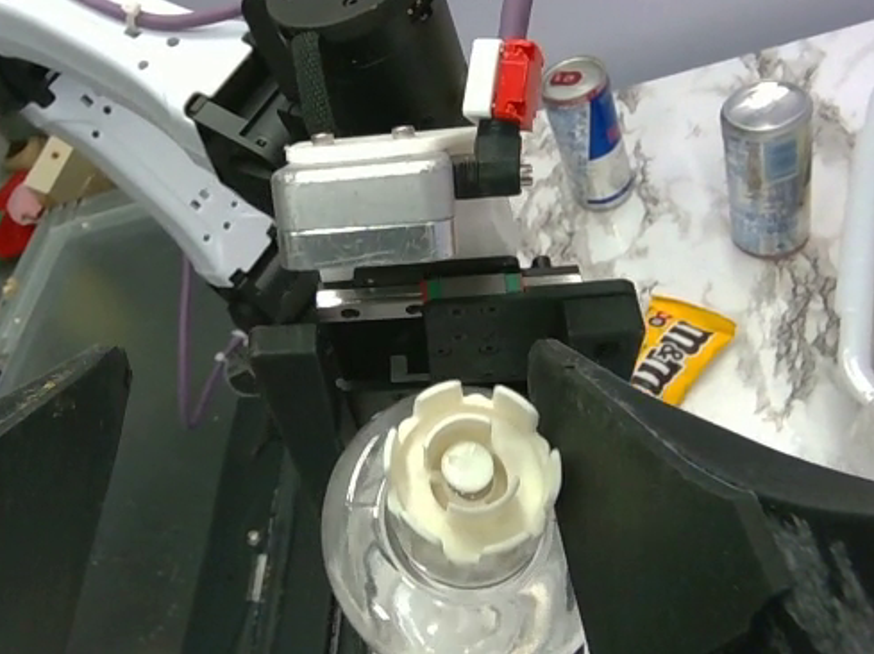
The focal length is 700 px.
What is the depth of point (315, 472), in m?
0.226
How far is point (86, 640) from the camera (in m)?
0.586
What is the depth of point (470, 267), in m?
0.210
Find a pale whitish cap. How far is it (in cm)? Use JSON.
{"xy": [470, 479], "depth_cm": 11.8}
